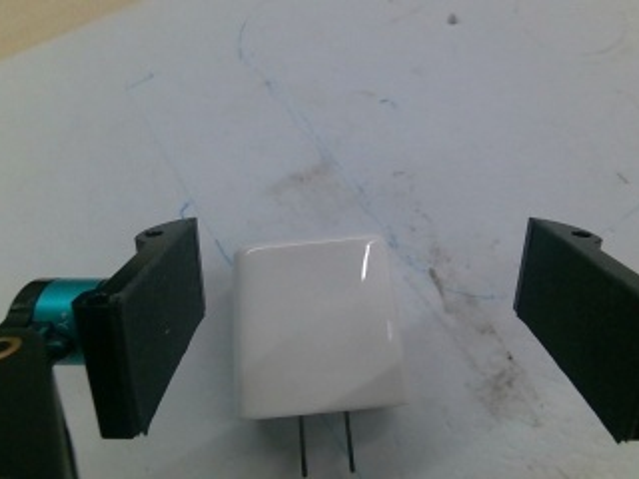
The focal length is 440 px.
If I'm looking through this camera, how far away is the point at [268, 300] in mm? 122 mm
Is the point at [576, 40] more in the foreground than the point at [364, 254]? no
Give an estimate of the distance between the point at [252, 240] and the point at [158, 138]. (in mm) 62 mm
